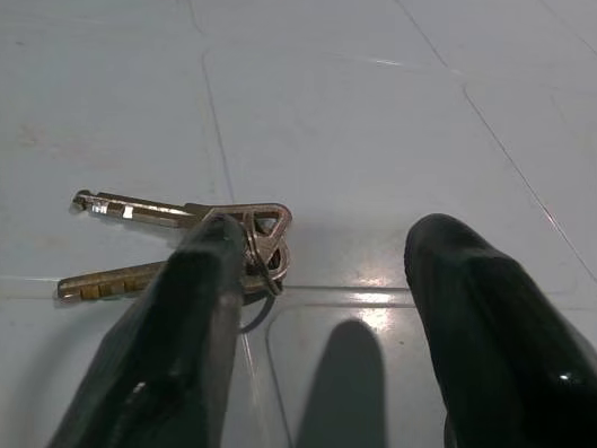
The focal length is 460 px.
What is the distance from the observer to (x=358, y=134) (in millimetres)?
162

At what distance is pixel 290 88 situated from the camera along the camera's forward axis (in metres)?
0.170

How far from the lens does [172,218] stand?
0.395ft

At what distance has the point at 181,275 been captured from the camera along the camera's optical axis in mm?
77

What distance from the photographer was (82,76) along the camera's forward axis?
0.488ft

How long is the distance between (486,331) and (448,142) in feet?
0.389

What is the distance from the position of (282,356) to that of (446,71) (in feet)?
0.512

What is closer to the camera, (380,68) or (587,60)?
(380,68)

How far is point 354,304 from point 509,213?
72mm

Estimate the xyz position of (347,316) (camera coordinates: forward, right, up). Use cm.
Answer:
(11.6, 1.2, -2.3)

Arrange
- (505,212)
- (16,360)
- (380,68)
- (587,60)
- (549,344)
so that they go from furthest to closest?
(587,60) → (380,68) → (505,212) → (16,360) → (549,344)

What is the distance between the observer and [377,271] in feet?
0.415

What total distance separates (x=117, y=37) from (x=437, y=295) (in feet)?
0.480

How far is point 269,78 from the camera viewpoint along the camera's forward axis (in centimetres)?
17.1

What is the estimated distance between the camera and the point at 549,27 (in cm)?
26.6

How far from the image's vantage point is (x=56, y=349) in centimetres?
9.7

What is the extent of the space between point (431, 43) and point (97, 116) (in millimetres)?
158

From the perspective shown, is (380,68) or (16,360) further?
(380,68)

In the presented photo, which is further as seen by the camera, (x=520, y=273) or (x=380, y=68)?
(x=380, y=68)

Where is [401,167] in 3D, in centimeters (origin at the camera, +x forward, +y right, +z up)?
(15.7, 3.5, 1.9)

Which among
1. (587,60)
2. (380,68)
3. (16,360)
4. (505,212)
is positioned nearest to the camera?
(16,360)

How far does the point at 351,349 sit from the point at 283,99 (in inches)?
3.70

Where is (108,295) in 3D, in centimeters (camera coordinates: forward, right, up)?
(10.6, -4.4, -1.7)
